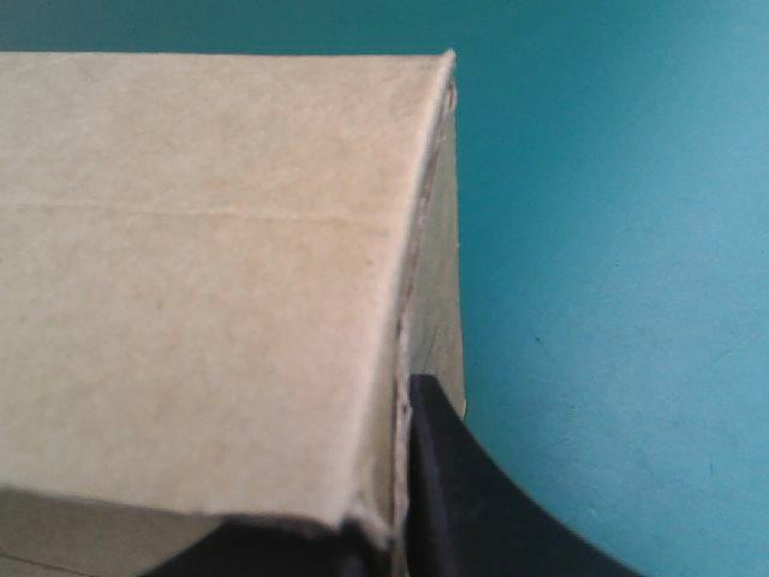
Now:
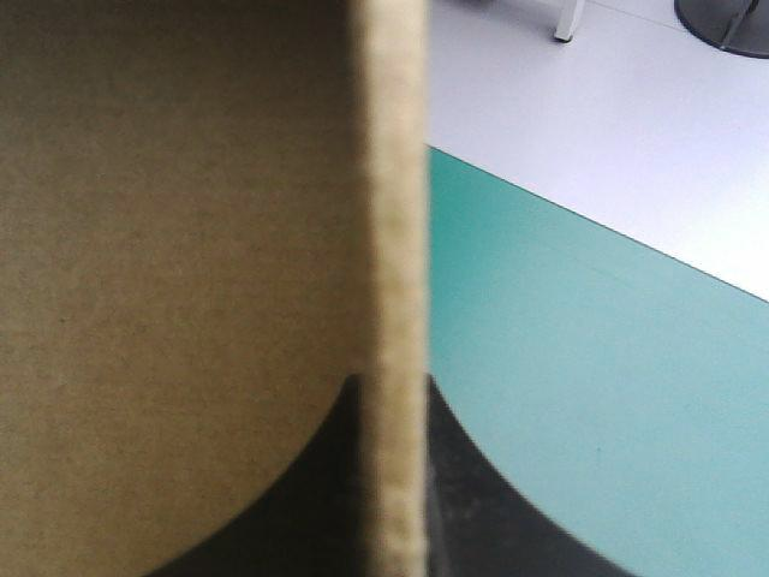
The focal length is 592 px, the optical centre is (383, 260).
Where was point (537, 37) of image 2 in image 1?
out of view
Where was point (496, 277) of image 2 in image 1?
out of view
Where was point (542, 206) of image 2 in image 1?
out of view
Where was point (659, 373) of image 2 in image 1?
out of view
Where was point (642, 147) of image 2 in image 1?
out of view
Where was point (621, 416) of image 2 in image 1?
out of view
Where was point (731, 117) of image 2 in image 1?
out of view
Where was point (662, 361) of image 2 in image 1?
out of view
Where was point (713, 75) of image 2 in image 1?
out of view
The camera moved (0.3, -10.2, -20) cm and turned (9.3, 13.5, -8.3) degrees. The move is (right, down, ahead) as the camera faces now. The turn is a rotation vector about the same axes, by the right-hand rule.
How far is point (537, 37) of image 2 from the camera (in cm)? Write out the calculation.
In image 1: out of view, so can't triangulate
Depth by eye ~ 217.1 cm
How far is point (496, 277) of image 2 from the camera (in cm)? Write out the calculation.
In image 1: out of view, so can't triangulate
Depth by eye ~ 58.1 cm
